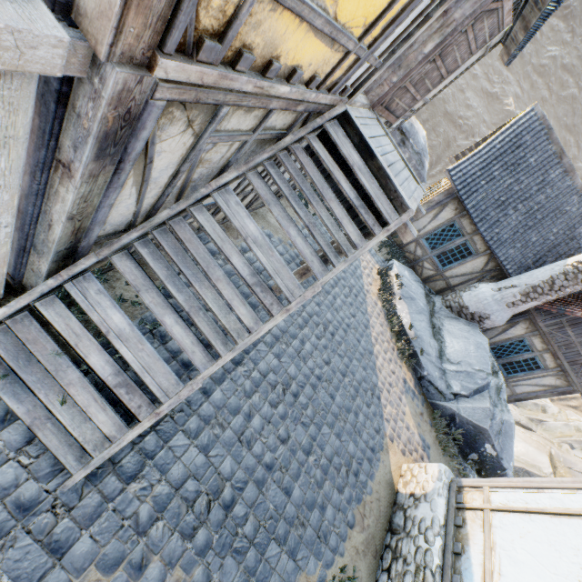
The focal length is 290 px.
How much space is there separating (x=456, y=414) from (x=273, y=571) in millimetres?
7008

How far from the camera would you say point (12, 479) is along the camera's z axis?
263 centimetres

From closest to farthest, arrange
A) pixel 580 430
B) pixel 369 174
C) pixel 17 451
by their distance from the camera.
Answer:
pixel 17 451, pixel 369 174, pixel 580 430

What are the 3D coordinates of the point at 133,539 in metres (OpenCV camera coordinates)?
(-1.64, 2.59, 3.03)

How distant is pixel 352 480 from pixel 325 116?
6.09 meters

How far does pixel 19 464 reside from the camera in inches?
106

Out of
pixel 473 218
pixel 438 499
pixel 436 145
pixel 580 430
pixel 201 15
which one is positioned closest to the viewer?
pixel 201 15

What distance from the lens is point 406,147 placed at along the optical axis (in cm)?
1210

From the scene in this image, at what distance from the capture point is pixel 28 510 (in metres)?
2.62

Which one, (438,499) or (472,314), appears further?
(472,314)

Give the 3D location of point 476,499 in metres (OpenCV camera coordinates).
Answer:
(3.37, 3.80, 5.30)

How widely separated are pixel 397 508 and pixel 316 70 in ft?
24.2

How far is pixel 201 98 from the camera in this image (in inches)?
78.6

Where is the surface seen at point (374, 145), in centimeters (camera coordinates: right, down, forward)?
(124, -217, 433)

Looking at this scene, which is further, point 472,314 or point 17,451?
point 472,314

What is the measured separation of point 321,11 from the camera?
2119 millimetres

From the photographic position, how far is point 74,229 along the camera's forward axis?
8.10 feet

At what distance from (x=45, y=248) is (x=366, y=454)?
6317mm

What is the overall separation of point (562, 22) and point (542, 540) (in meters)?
113

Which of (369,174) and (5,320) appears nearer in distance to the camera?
(5,320)

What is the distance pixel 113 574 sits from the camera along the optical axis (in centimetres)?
283

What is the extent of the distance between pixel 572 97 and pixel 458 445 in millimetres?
101876

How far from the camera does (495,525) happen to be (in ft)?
15.7
